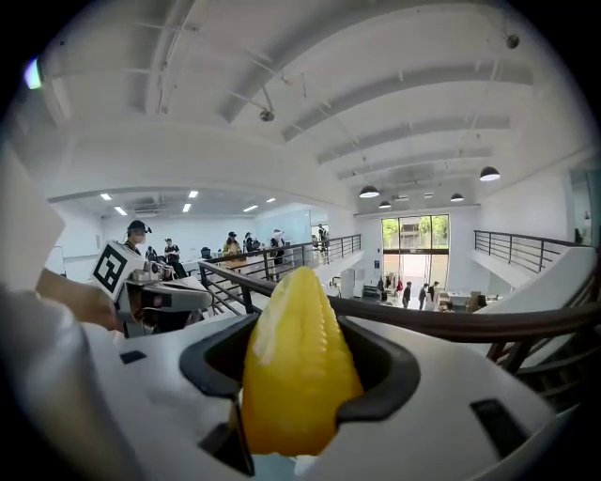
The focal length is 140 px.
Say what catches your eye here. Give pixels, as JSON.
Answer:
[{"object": "corn cob", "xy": [299, 371]}]

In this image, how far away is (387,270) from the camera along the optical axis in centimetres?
662.3

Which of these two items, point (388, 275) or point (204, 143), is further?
point (388, 275)

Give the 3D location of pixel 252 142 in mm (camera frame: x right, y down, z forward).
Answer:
(-1011, -2162, 2542)

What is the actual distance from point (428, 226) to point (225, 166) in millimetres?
7563

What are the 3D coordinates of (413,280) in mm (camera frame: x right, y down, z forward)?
(5445, 1712, 5672)

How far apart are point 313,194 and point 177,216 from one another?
5.220 m

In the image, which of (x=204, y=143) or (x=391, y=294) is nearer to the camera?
(x=204, y=143)

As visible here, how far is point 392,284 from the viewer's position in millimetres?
6398

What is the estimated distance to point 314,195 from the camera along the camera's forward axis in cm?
401.9

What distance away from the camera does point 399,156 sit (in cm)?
354.4

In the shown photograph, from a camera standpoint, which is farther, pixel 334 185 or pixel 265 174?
pixel 334 185

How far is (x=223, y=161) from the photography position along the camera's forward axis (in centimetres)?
216.2

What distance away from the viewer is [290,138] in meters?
2.910

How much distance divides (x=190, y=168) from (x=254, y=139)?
1.444m

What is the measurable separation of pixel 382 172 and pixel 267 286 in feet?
19.019

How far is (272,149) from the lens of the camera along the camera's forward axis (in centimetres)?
292.7

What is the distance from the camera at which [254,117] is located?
2119 millimetres
